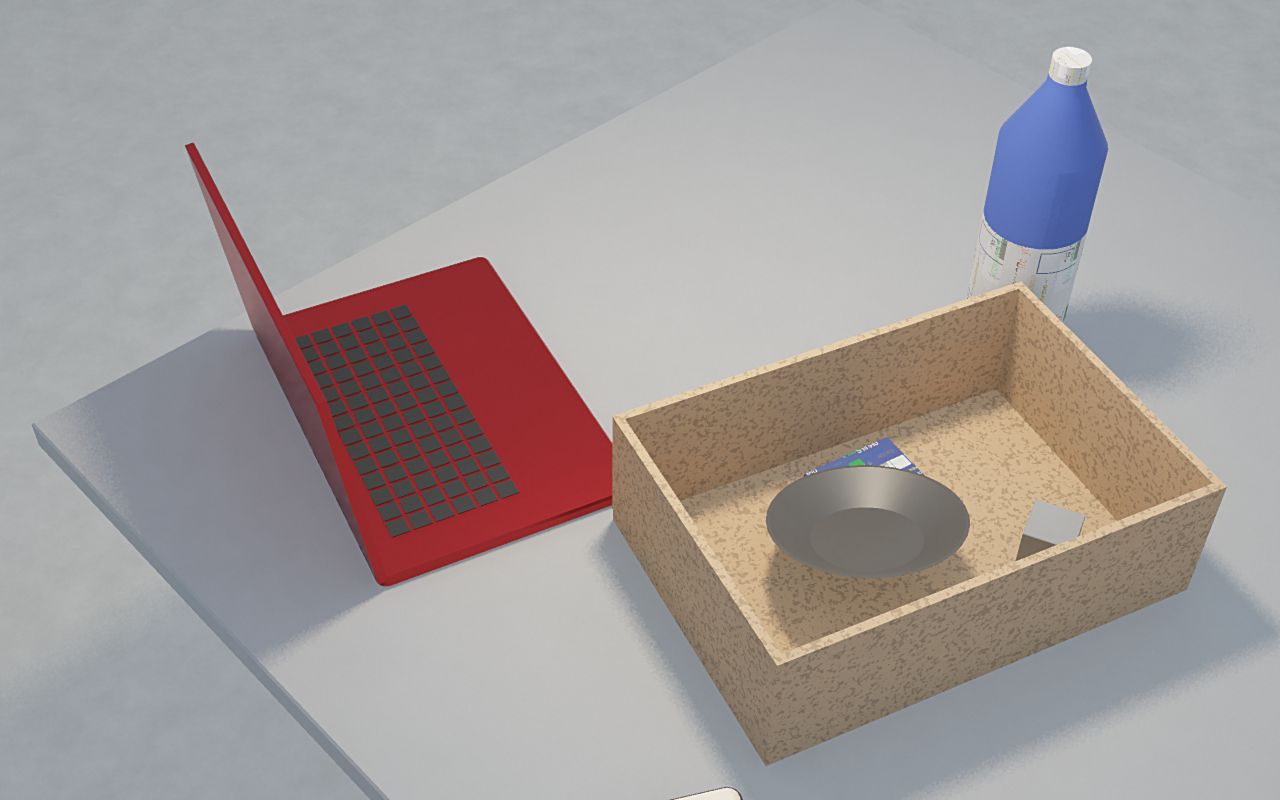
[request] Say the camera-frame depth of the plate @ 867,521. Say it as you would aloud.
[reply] one hundred twenty-six centimetres
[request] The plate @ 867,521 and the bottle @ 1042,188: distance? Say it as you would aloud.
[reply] thirty centimetres
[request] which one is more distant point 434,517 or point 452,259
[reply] point 452,259
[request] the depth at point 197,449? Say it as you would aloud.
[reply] one hundred thirty-seven centimetres
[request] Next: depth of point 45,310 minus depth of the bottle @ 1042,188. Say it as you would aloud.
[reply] one hundred twenty-three centimetres
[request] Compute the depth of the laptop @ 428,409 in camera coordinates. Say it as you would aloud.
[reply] one hundred thirty-nine centimetres
